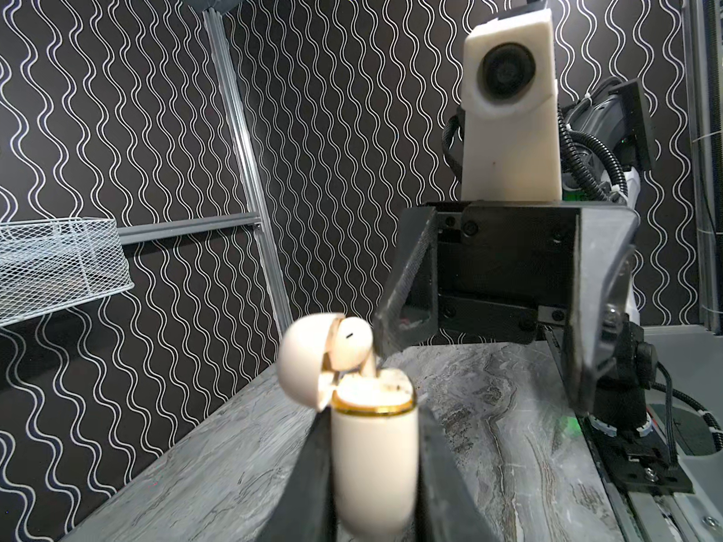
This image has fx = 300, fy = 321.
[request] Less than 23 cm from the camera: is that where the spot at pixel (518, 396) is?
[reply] No
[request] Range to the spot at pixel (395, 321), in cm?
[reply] I'd say 12 cm.
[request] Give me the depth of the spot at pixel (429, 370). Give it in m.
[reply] Roughly 0.67 m from the viewpoint.
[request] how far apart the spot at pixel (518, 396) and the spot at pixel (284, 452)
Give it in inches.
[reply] 16 in or so.
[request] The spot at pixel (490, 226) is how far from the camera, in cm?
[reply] Around 15 cm.
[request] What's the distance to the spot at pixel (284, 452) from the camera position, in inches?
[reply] It's roughly 21 in from the lens.
